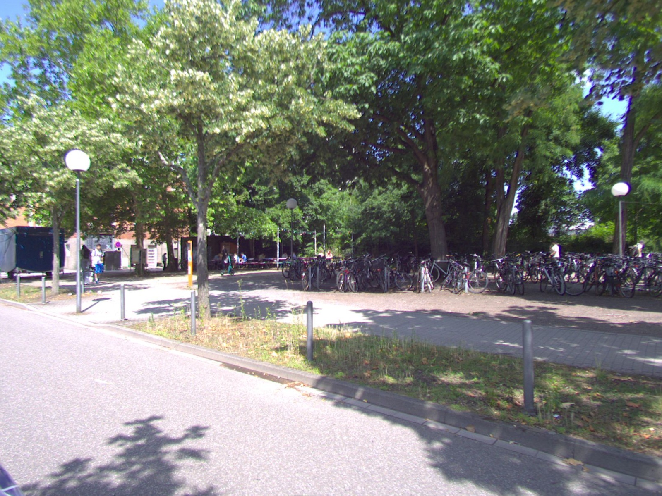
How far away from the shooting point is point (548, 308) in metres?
9.38

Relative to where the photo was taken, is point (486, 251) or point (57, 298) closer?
point (57, 298)

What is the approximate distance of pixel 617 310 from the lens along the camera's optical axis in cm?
884

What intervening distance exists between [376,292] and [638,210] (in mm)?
21958

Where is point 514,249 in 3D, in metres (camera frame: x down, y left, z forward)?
(0.10, -13.50, 31.44)

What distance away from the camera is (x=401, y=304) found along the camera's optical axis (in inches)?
408

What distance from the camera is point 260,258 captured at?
109ft

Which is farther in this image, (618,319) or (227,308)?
(227,308)

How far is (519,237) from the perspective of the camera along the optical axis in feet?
129

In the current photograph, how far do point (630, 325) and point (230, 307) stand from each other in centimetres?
831

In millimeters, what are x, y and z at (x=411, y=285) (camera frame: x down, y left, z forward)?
(1334, -2897, 15311)

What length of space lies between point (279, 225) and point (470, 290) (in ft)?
67.3

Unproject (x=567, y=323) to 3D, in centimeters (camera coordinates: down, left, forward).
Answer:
(133, -424, 774)

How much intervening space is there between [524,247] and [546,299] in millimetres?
21470

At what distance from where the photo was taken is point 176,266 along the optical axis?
33.3 m

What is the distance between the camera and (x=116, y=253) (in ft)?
131

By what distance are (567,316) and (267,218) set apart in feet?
73.1

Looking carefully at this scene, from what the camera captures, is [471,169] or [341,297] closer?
[341,297]

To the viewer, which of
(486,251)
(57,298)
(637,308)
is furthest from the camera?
(486,251)

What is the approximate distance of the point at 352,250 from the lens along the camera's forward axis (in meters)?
32.3

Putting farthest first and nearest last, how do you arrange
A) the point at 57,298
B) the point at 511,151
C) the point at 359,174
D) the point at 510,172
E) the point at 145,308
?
the point at 510,172, the point at 511,151, the point at 359,174, the point at 57,298, the point at 145,308

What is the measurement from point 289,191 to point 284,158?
96.9 feet

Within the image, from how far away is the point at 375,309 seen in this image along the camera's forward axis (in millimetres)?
9717
